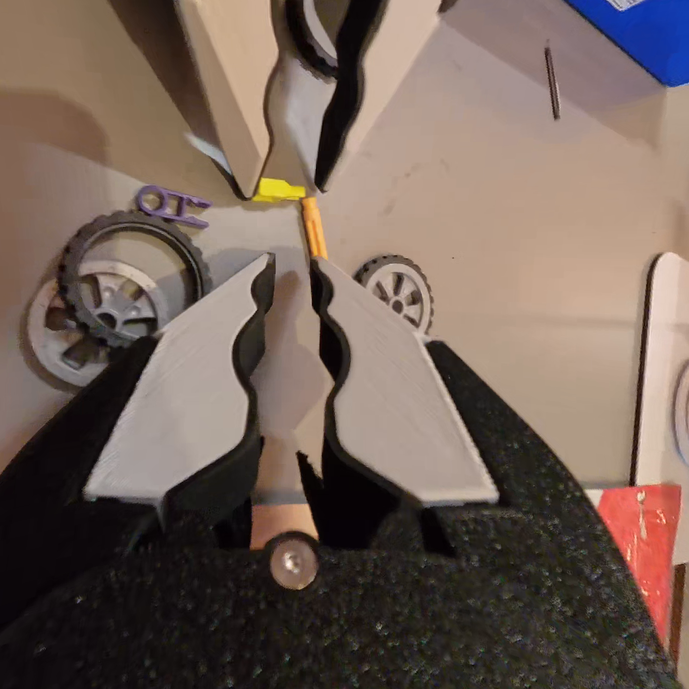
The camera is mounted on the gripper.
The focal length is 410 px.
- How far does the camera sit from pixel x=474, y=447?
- I'd say 7.6 cm.
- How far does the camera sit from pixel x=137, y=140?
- I'd say 12.0 cm.
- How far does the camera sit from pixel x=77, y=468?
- I'd say 6.4 cm.
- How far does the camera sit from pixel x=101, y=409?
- I'd say 7.3 cm.
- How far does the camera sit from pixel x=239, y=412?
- I'd say 7.7 cm.
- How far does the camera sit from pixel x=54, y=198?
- I'd say 10.9 cm.
